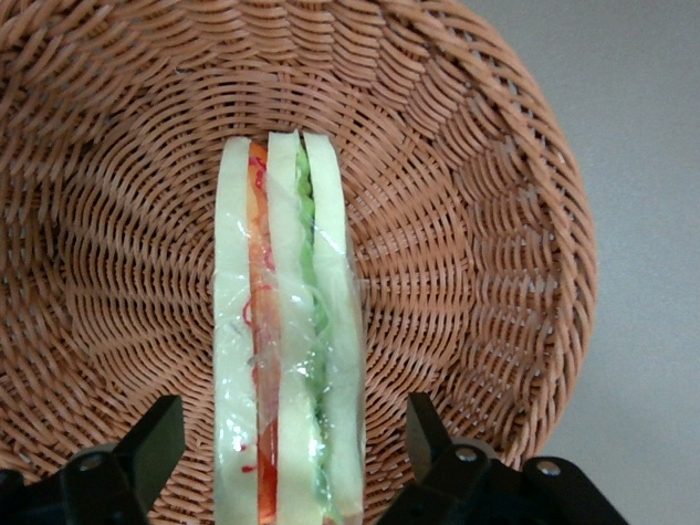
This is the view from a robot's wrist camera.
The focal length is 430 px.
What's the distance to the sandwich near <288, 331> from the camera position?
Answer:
Depth: 136 millimetres.
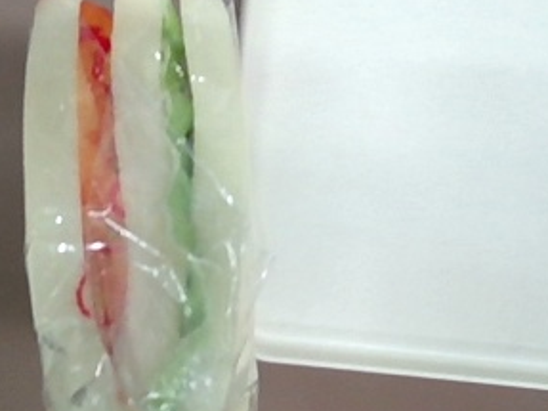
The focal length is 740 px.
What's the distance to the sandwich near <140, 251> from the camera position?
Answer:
Depth: 129 millimetres.
